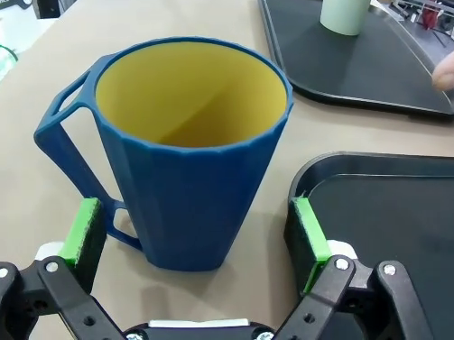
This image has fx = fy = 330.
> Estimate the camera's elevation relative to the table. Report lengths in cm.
about 19.1 cm
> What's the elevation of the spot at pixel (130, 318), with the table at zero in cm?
about 0.0 cm
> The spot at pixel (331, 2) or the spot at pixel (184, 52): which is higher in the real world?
the spot at pixel (184, 52)
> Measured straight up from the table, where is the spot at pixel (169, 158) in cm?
about 11.6 cm
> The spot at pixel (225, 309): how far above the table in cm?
about 0.0 cm
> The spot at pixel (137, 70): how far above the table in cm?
about 10.9 cm
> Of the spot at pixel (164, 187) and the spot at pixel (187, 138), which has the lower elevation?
the spot at pixel (187, 138)
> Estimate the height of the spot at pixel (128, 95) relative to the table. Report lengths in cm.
about 10.0 cm
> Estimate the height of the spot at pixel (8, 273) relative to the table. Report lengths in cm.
about 10.0 cm
